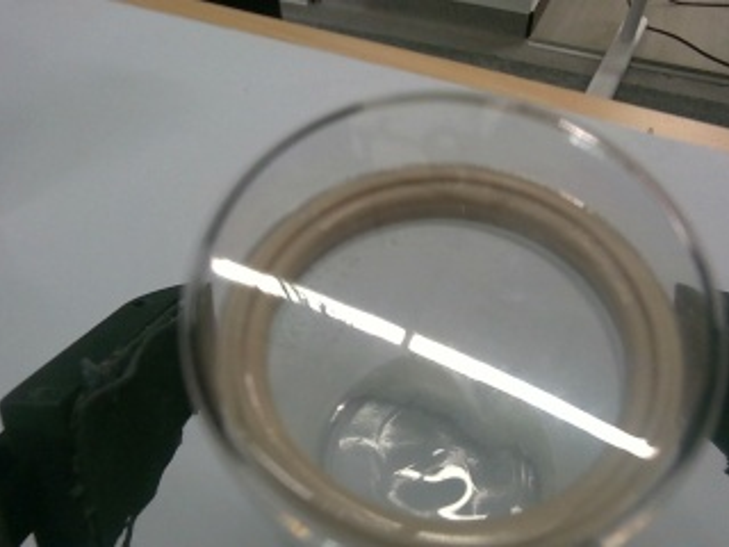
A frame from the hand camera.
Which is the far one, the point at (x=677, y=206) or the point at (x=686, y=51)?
The point at (x=686, y=51)

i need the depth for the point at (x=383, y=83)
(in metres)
0.290 meters

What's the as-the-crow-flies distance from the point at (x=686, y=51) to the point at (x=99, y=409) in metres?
1.798 meters

